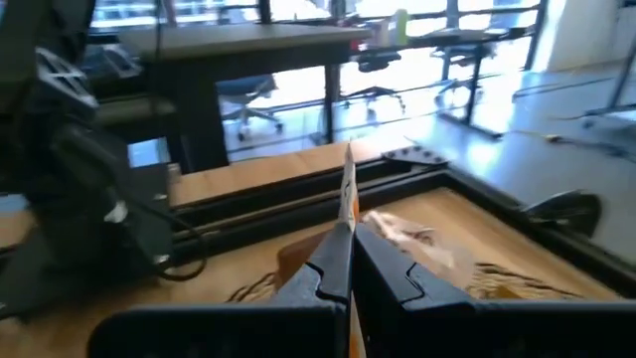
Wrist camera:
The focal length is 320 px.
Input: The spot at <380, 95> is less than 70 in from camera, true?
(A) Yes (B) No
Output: (B) No
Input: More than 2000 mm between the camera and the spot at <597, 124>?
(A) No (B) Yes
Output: (B) Yes
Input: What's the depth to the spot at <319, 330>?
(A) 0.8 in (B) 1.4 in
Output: (B) 1.4 in
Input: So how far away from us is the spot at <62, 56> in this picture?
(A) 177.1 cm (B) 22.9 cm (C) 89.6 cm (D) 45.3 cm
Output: (B) 22.9 cm
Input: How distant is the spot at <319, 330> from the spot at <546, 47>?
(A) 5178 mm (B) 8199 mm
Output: (A) 5178 mm
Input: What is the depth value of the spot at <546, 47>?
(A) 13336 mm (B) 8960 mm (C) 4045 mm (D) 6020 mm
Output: (C) 4045 mm
